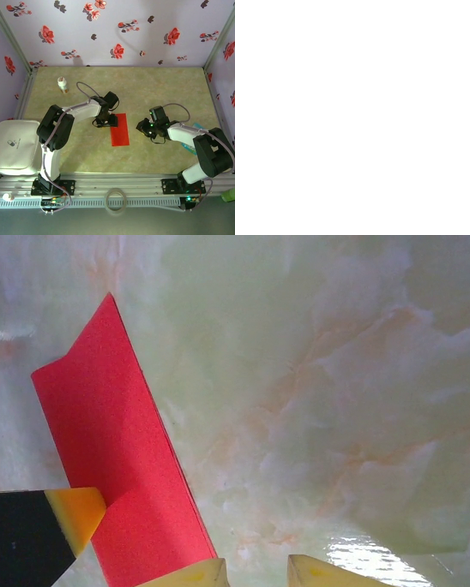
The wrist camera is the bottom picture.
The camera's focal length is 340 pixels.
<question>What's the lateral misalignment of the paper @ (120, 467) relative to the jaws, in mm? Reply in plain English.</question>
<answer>Relative to the jaws, the side-to-side position of the paper @ (120, 467) is 72 millimetres to the left.</answer>
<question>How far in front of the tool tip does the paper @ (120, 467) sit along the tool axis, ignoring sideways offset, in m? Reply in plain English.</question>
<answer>Depth-wise, along the approach, the paper @ (120, 467) lies in front of the fingers by 0.09 metres.</answer>
